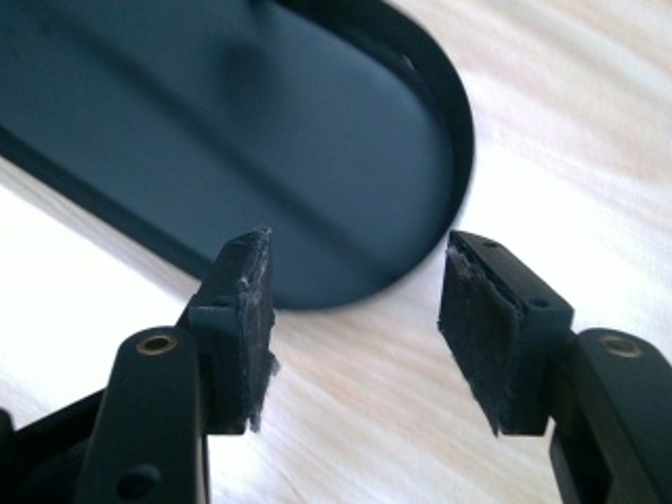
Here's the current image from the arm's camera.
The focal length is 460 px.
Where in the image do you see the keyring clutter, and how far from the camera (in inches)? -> I can't spot any keyring clutter.
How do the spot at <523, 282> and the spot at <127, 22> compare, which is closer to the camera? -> The spot at <523, 282>.
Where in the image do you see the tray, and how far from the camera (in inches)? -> <192, 127>, 9.0 inches
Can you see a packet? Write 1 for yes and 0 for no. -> 0
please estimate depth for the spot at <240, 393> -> 3.0 inches.
